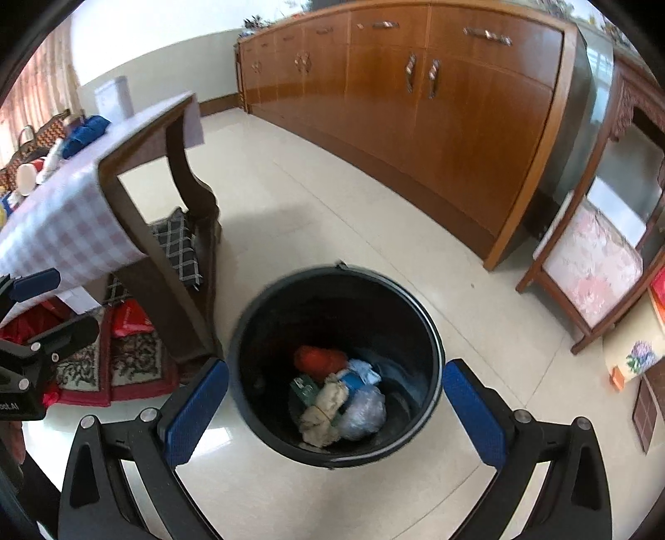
Comparing the spot at pixel (299, 224) with the crumpled beige cloth at pixel (324, 408), the nearer to the camera is the crumpled beige cloth at pixel (324, 408).
Comparing the spot at pixel (208, 369) with the black bucket at pixel (266, 324), the nearer to the camera is the spot at pixel (208, 369).
Comparing the spot at pixel (435, 156) with the spot at pixel (237, 203), the nearer to the camera is the spot at pixel (435, 156).
Comparing the spot at pixel (141, 241) with the spot at pixel (190, 126), the nearer to the camera is the spot at pixel (141, 241).
